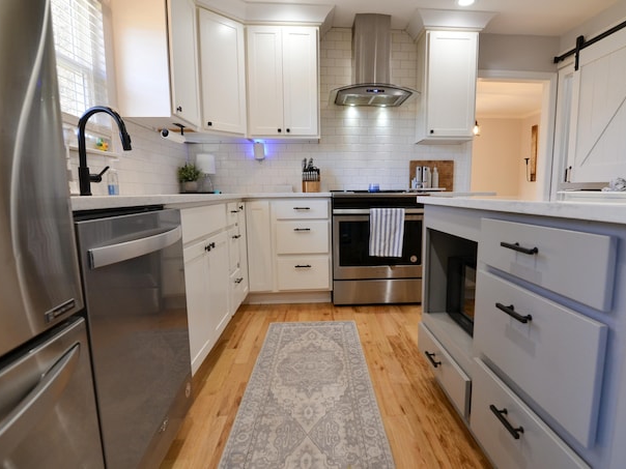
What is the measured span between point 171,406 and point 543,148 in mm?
4128

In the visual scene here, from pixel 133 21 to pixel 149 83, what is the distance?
0.39m

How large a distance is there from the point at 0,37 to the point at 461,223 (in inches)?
51.7

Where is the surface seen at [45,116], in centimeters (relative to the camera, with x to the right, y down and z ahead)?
(-49, -22, 55)

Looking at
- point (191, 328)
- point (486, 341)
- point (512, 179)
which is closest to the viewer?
point (486, 341)

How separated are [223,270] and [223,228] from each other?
0.90ft

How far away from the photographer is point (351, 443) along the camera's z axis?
1.16m

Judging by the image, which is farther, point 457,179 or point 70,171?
point 457,179

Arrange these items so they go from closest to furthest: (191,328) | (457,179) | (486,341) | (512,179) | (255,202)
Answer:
(486,341), (191,328), (255,202), (457,179), (512,179)

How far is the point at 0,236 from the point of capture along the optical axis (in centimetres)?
46

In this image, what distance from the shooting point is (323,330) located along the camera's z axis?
215 cm

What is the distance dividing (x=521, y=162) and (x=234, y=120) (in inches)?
253

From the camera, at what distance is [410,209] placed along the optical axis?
2528mm

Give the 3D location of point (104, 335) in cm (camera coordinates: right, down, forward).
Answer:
(-51, 25, 73)

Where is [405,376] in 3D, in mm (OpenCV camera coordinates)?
(498, 761, 1585)

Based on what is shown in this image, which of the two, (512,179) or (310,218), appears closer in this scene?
(310,218)

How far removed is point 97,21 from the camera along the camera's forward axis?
5.89 feet

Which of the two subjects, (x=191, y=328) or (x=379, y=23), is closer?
(x=191, y=328)

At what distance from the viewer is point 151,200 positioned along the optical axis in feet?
3.34

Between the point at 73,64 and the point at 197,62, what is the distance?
0.98 metres

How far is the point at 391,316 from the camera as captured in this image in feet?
7.92

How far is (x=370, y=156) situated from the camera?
10.4 ft

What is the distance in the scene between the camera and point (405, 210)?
2.52 m
